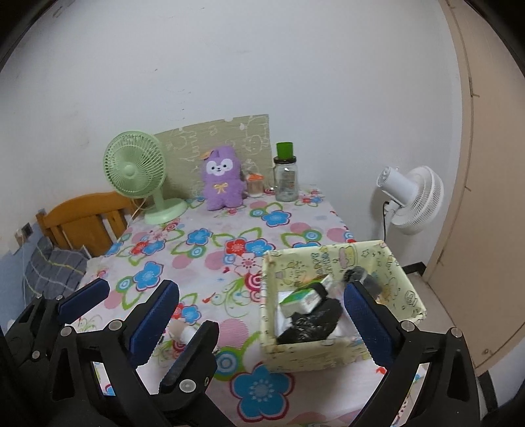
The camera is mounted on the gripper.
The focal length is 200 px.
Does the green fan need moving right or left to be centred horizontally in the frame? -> right
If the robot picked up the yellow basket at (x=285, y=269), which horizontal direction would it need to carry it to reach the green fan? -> left
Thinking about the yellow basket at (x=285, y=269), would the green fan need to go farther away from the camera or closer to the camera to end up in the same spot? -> closer
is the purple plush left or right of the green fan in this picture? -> right
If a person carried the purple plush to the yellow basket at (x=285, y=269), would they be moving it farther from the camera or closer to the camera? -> closer
